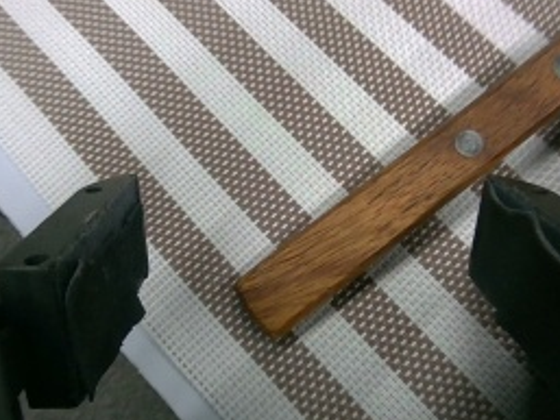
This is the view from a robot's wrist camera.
(1) Can you tell how far the wooden-handled knife seen at (428, 192) is from the camera, in millimetres?
Solution: 109
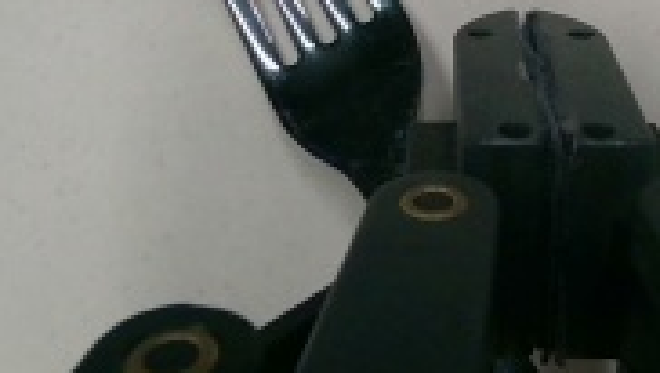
(2) Can you tell how far pixel (603, 248) is from the camera, in millimetres?
Solution: 79
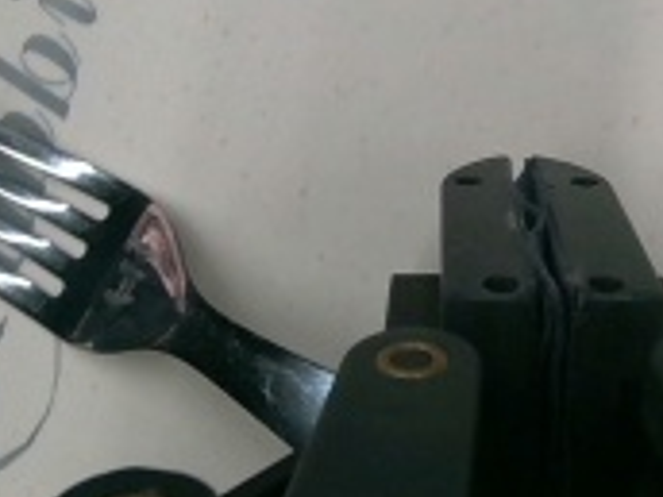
(3) Can you tell how far pixel (94, 252) is from the camera, in millimetres?
Solution: 131
